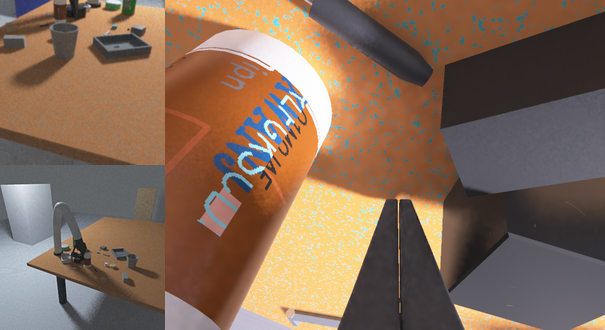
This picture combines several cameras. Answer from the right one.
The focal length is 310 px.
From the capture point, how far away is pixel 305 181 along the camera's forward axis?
6.13 inches

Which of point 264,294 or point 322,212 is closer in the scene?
point 322,212

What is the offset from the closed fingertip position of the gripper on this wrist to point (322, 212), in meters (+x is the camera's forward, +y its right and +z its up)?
(0.024, -0.042, -0.007)

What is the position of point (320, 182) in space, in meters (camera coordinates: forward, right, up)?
(0.154, -0.032, -0.008)

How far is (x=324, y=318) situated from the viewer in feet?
0.931

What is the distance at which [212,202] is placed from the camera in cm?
6.5

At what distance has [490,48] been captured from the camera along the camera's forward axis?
0.095 metres

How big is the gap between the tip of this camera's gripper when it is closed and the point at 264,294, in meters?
0.201

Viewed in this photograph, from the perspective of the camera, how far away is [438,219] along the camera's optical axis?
0.520ft

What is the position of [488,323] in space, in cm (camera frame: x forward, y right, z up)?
(23.8, 8.0, -12.3)

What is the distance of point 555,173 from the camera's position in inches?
3.12

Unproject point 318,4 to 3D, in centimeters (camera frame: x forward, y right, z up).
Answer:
(8.5, -1.8, 4.5)

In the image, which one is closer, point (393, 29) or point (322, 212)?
point (393, 29)

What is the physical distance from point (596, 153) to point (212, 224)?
3.48 inches

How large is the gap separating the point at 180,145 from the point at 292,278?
0.668ft

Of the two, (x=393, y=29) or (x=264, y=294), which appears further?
(x=264, y=294)

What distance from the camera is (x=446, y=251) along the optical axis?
0.121 metres

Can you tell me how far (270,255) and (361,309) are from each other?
6.28 inches

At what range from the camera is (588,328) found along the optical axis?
0.214 m

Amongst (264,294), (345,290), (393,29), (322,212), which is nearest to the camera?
(393,29)

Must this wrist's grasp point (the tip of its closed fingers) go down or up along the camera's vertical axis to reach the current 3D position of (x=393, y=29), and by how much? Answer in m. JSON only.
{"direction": "up", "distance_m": 0.063}

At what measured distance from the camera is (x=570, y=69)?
71 mm

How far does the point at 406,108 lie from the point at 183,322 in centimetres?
9.0

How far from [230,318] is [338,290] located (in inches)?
7.28

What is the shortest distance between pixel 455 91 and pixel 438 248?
115 millimetres

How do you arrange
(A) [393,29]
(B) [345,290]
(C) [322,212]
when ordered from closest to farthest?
(A) [393,29]
(C) [322,212]
(B) [345,290]
